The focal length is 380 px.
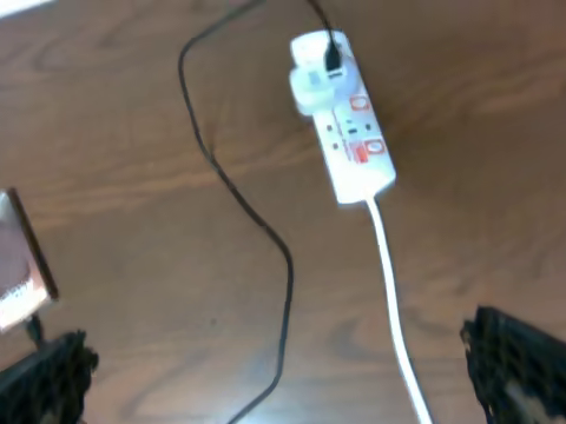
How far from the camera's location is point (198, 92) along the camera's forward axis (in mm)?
476

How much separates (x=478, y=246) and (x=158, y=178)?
0.359m

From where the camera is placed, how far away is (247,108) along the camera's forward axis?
0.463 meters

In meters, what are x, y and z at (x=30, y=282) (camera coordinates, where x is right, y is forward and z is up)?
(-0.298, 0.434, -0.083)

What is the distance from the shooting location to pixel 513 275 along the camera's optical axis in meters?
0.386

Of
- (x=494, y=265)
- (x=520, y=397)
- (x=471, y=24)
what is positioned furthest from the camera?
(x=471, y=24)

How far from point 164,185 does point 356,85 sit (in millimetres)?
244

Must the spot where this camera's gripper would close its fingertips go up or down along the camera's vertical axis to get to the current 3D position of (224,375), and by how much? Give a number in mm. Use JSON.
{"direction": "down", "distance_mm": 133}

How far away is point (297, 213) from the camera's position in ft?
1.390

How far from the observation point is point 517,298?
38.0 centimetres

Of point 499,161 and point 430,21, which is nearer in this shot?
point 499,161

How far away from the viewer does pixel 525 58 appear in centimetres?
44.4

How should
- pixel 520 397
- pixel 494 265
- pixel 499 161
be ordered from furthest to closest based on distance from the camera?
pixel 499 161 → pixel 494 265 → pixel 520 397

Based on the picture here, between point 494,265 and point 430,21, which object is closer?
point 494,265

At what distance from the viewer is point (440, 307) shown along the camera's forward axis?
0.385 m

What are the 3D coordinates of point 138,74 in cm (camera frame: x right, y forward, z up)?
(-19.1, 49.3, 18.1)

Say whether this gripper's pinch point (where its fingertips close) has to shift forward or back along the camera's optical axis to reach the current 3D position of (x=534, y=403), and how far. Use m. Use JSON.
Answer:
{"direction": "back", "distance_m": 0.032}

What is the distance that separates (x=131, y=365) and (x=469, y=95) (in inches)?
18.72

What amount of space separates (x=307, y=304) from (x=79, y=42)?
46.9 cm

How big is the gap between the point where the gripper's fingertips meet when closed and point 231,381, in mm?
326

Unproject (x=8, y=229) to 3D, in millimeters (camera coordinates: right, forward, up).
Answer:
(-339, 453, -21)

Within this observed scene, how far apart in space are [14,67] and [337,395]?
59.5 centimetres

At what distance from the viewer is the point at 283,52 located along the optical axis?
1.569ft

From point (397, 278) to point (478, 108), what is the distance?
0.692 ft

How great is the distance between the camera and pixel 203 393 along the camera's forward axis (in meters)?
0.386

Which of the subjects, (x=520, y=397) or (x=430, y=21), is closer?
(x=520, y=397)

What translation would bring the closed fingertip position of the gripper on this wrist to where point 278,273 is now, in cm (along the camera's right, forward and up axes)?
(0.0, 31.4, -3.1)
